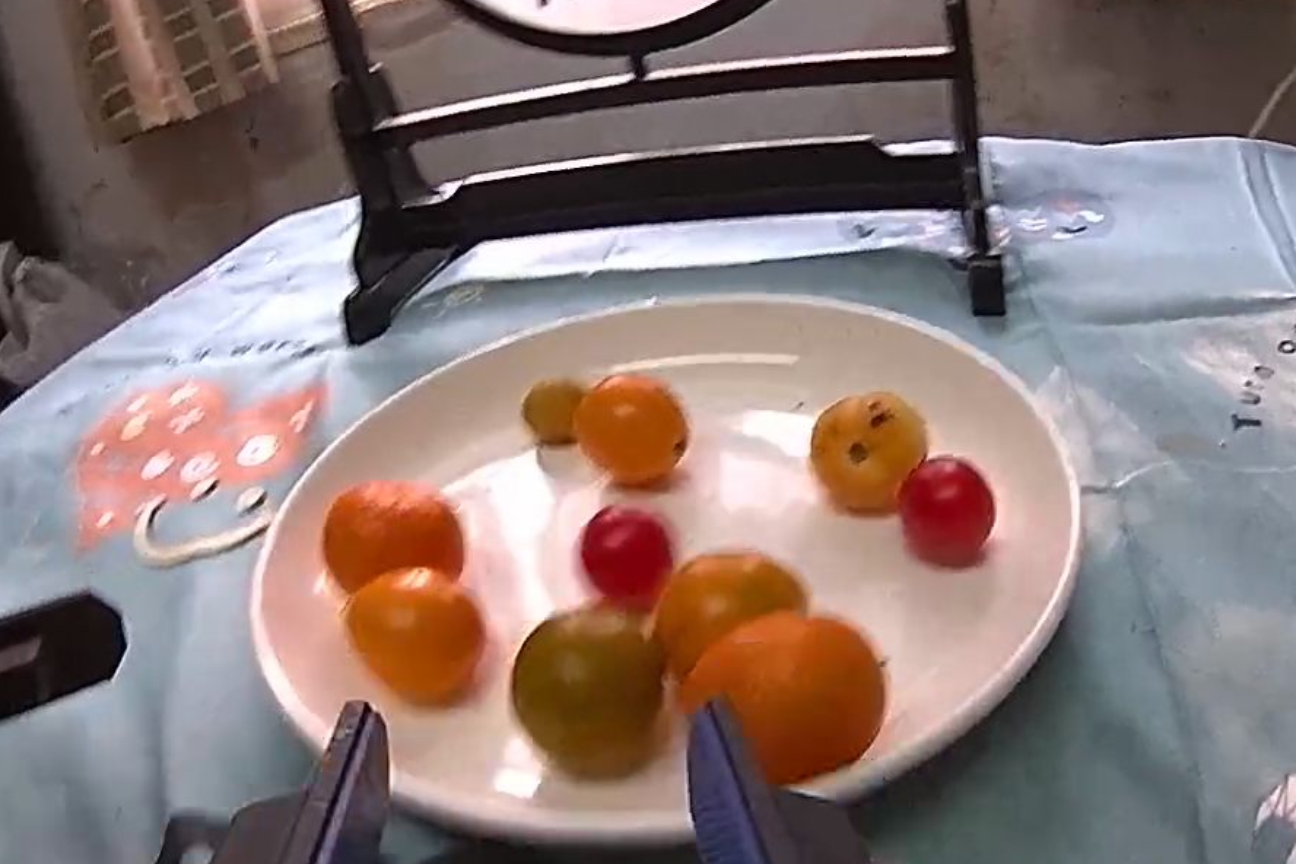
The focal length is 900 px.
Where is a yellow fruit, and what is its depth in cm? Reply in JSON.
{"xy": [867, 453], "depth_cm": 26.3}
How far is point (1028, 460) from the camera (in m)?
0.248
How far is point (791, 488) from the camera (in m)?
0.297
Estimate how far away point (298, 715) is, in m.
0.218
